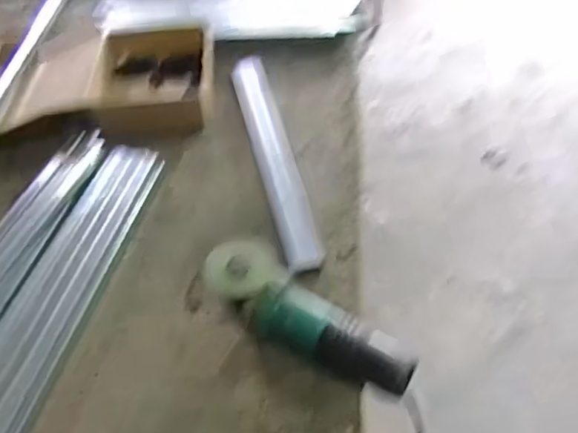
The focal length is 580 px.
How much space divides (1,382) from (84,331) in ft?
0.36

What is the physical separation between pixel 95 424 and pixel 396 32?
236.4 cm

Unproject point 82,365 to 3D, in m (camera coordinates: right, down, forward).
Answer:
(-0.258, 0.187, 0.726)

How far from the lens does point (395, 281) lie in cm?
171.4

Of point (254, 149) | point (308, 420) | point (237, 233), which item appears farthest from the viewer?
point (254, 149)

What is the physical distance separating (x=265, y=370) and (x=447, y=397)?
1001 mm

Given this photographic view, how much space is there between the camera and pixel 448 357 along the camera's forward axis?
159.1 centimetres

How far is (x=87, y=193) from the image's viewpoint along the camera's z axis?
2.918ft

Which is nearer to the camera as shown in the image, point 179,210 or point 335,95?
point 179,210

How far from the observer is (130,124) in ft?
3.25

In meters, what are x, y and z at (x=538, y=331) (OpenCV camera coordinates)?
(0.684, 0.317, 1.595)

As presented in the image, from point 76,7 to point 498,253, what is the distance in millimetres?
1323

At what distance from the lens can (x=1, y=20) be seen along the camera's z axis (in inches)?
53.66

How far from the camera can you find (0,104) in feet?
3.52

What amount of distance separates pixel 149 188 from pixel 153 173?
0.098 feet

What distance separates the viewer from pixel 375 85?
89.83 inches

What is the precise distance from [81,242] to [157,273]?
122 millimetres

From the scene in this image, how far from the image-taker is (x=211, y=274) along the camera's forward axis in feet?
2.31

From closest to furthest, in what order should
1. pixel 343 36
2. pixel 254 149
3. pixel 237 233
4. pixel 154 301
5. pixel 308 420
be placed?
pixel 308 420 → pixel 154 301 → pixel 237 233 → pixel 254 149 → pixel 343 36

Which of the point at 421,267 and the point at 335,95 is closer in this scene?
the point at 335,95

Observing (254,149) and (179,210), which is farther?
(254,149)

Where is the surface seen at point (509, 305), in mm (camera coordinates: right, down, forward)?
(627, 252, 1653)

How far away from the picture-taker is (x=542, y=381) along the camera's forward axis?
1517 mm
